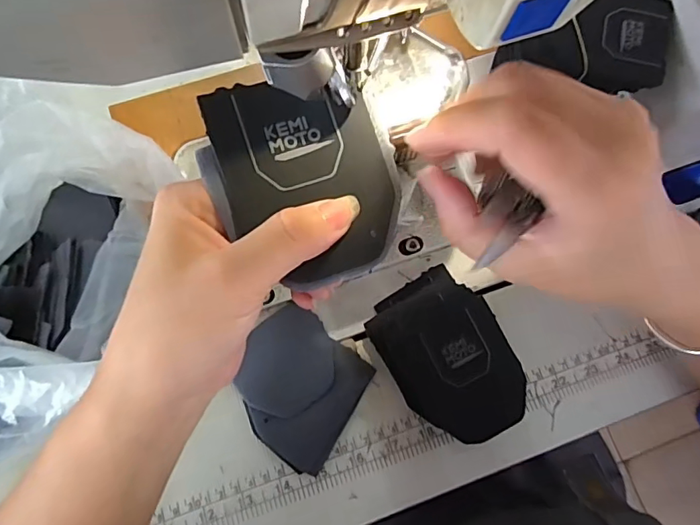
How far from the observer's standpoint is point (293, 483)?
0.332m

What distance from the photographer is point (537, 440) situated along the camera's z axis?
0.336 m

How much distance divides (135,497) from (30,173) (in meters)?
0.214

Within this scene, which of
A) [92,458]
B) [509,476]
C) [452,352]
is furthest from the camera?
[509,476]

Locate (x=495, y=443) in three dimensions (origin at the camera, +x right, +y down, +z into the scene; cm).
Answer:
(10.1, 12.5, 33.8)

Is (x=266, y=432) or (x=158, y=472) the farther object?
(x=266, y=432)

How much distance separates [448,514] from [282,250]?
0.357 meters

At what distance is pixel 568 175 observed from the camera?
15.0 cm

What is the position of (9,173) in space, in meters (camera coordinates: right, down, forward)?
(-0.205, -0.054, 0.313)

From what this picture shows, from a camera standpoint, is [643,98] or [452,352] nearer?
[452,352]

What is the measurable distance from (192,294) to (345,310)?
199mm

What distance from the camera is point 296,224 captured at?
0.574ft

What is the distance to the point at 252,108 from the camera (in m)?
0.197

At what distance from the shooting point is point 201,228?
189mm

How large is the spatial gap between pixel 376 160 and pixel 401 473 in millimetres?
229

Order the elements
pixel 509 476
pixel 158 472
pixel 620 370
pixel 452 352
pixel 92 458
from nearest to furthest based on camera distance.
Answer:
pixel 92 458
pixel 158 472
pixel 452 352
pixel 620 370
pixel 509 476

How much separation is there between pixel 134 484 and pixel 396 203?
160 millimetres

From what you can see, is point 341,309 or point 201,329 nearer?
point 201,329

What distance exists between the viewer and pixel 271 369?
341 millimetres

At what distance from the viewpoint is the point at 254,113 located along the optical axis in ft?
0.646

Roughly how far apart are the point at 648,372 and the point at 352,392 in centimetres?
20.9

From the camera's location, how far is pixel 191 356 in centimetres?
17.6

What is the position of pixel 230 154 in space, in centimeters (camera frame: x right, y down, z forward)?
(-4.6, -4.2, 19.4)
